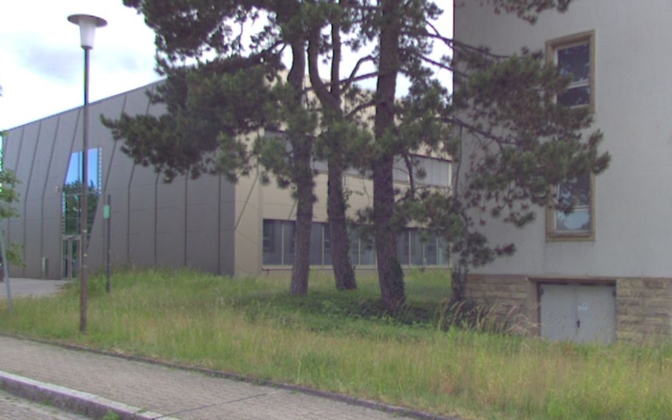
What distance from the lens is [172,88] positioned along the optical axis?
1720 centimetres

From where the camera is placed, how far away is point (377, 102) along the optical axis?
650 inches

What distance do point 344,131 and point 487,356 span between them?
6509 millimetres

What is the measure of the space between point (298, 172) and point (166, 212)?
74.5 feet

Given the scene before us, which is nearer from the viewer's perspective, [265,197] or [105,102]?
[265,197]

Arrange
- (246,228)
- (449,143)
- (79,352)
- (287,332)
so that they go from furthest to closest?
(246,228) > (449,143) > (287,332) > (79,352)

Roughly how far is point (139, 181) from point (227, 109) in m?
23.9

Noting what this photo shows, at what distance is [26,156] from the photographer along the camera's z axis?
159ft

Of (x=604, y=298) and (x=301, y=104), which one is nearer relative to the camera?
(x=301, y=104)

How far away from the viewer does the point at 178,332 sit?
11762mm

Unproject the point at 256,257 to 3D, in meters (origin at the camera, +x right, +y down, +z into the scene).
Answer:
(-3.48, 2.07, 31.99)

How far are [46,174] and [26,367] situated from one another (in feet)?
127

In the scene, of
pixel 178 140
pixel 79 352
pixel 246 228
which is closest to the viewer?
pixel 79 352

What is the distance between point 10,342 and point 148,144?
733 cm

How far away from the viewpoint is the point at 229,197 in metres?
31.6

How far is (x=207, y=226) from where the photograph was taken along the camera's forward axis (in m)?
32.9

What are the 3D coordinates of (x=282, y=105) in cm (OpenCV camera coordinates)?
(-104, -200, 1441)

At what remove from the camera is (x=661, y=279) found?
1779cm

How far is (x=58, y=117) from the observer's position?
4492cm

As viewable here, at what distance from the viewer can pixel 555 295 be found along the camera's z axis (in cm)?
2039

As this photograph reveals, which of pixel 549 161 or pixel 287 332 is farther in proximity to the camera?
pixel 549 161

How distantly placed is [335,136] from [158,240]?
24.0 m

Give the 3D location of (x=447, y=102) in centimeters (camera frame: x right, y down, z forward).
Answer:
(236, -220, 1508)
